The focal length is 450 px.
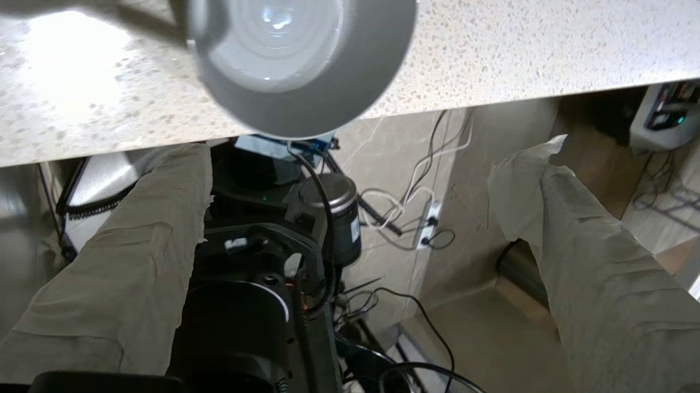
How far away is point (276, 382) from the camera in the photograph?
0.982 feet

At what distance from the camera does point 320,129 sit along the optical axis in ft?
0.798

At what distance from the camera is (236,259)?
0.332 meters

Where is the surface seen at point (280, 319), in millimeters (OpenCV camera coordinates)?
(-52, 92, 334)

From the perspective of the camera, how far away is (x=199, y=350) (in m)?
0.286

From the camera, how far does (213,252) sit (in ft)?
1.080

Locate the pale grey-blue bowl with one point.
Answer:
[302,35]

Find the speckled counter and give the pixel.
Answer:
(504,28)

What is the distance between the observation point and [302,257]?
0.357 metres

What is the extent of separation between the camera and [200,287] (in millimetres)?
326

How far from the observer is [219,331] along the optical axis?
296 mm
